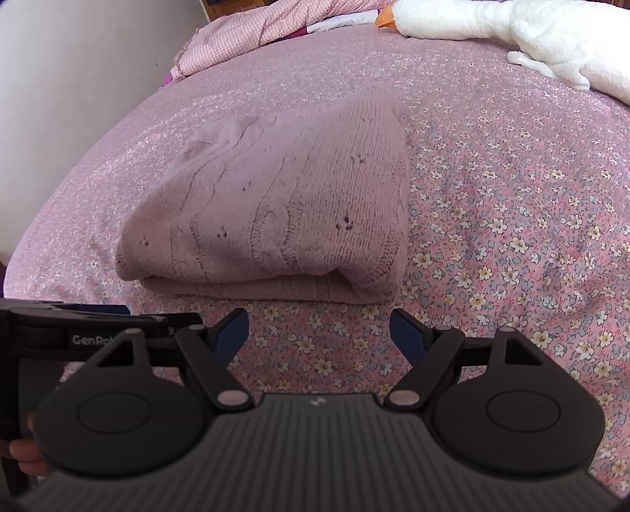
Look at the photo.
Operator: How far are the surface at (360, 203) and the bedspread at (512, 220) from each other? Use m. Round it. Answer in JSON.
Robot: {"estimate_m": 0.12}
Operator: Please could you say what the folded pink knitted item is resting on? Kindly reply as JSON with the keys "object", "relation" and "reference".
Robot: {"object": "folded pink knitted item", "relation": "on", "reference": "floral bedspread"}
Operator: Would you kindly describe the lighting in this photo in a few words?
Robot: Soft, fairly bright daylight
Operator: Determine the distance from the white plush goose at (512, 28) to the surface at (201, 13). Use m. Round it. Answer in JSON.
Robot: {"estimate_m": 3.68}
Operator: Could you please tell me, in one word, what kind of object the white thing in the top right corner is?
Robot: Plush
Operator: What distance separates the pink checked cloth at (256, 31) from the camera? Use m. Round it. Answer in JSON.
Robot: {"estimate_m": 0.91}
